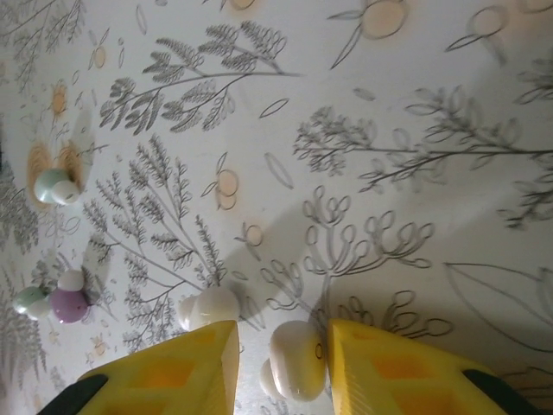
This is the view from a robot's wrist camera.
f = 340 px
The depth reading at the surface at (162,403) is 0.06 meters.
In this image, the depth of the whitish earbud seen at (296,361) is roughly 0.09 meters.
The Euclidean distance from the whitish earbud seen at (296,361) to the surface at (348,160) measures 0.05 meters.
